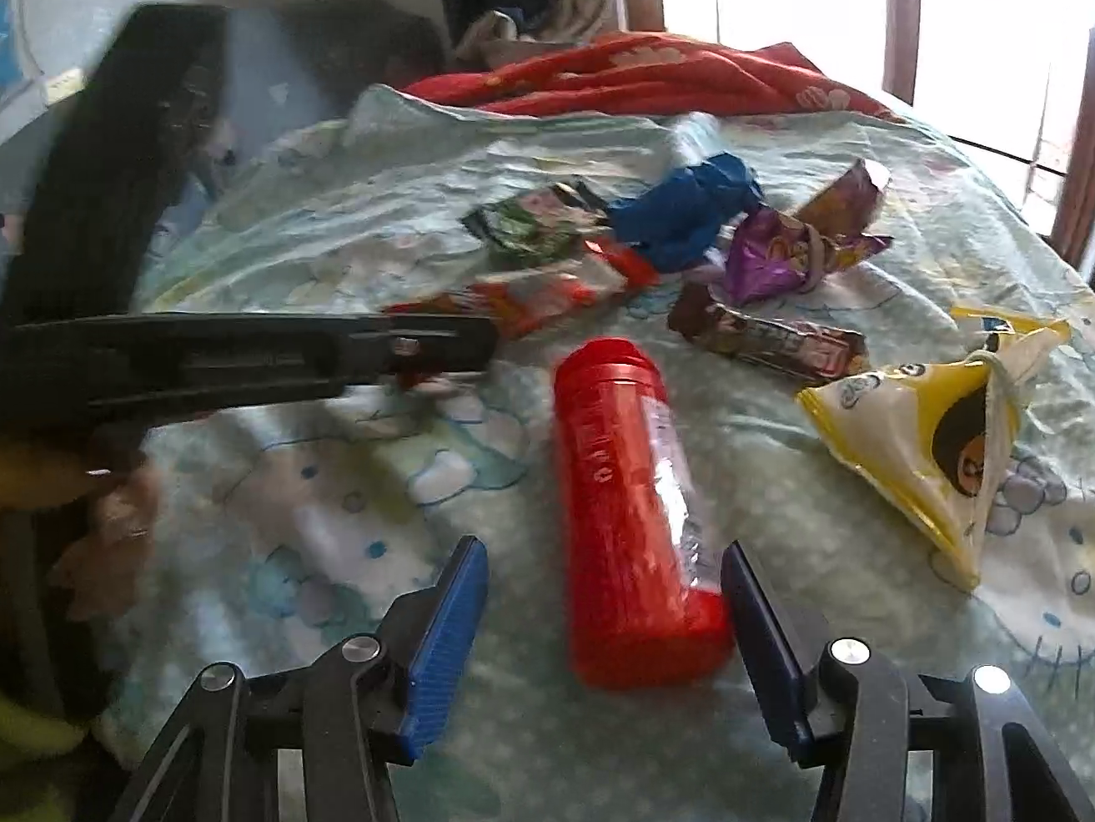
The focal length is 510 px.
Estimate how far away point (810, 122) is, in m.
0.385
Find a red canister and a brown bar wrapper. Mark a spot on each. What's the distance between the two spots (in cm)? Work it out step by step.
Red canister: at (648, 619), depth ≈ 9.0 cm
Brown bar wrapper: at (810, 352), depth ≈ 16.5 cm
Offset in the image plane ≈ 8.7 cm
Depth offset = 16.5 - 9.0 = 7.5 cm
Straight-line distance = sqrt(offset in the image plane^2 + depth offset^2) = sqrt(8.7^2 + 7.5^2) = 11.5 cm
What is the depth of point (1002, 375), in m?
0.126
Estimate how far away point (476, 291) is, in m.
0.173
